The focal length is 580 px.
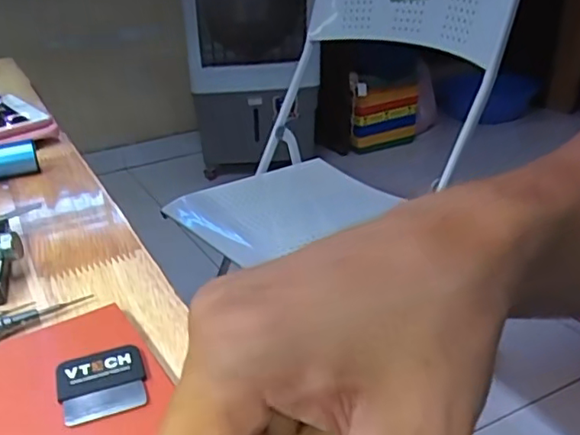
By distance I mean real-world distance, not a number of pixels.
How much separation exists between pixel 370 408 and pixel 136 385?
0.144 meters

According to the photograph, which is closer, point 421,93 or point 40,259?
point 40,259

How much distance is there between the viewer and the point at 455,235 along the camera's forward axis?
0.175 metres

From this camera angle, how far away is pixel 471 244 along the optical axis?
0.173 metres

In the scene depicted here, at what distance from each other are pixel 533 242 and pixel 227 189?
3.115 feet

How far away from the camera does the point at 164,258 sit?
6.039ft

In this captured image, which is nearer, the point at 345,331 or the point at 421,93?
the point at 345,331

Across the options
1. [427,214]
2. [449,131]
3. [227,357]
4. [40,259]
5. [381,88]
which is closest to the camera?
[227,357]

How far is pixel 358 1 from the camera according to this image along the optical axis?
1.064 metres

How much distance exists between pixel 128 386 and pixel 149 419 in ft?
0.074

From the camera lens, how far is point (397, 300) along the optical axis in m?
0.153

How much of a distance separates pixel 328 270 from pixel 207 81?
1.745 meters

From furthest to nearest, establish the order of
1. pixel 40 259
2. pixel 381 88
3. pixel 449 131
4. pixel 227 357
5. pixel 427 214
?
pixel 449 131
pixel 381 88
pixel 40 259
pixel 427 214
pixel 227 357

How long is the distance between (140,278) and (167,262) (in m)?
1.519

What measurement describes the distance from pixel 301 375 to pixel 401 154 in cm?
219.8

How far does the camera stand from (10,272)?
1.147 feet

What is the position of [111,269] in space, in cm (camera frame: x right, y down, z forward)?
(-11.4, 3.3, 35.6)

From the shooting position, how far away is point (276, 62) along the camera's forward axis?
5.853 ft

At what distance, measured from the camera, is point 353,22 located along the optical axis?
3.533 ft

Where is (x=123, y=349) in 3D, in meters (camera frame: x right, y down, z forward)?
(-0.080, 0.064, 0.270)

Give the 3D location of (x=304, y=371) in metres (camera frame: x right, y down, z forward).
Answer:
(0.003, 0.037, 0.140)

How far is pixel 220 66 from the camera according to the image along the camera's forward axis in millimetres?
1773

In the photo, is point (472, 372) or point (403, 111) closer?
point (472, 372)
